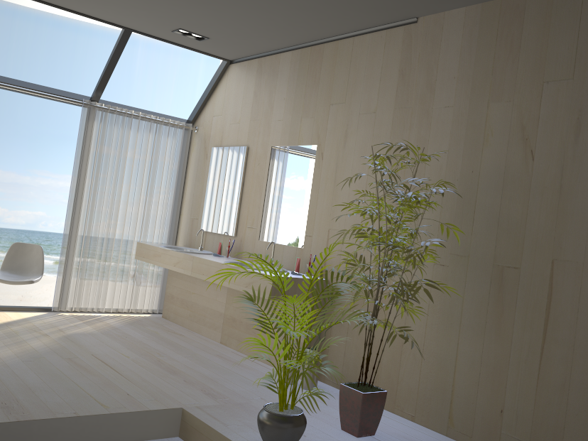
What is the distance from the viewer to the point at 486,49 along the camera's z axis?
3.96 metres

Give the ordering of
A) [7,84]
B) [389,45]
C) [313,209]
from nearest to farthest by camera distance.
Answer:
[389,45], [313,209], [7,84]

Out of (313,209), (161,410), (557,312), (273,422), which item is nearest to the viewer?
(273,422)

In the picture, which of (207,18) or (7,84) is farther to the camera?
(7,84)

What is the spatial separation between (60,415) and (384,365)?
2.11m

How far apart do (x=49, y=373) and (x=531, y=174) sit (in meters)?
3.25

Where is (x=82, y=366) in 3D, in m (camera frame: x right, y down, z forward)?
(-1.46, 1.00, 4.40)

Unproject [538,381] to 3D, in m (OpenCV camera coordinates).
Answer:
(1.34, 0.88, 3.46)

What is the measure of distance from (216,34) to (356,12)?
61.3 inches

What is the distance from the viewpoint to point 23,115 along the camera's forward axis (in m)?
15.3

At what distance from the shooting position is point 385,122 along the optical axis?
461 cm

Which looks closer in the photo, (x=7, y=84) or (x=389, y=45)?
(x=389, y=45)

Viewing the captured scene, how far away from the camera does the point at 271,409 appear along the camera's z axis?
3259 mm

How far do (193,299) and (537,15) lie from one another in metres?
4.06

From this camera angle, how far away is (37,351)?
182 inches

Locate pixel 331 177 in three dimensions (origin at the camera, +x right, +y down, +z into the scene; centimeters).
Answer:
(30, -34, 501)

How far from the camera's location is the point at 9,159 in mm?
15242

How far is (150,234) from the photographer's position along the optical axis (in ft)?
21.9

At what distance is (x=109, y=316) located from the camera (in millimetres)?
6400

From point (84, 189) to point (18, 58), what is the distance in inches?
421

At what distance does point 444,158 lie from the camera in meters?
4.14

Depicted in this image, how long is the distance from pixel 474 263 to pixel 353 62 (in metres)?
1.99

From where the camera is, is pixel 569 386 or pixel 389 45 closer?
pixel 569 386
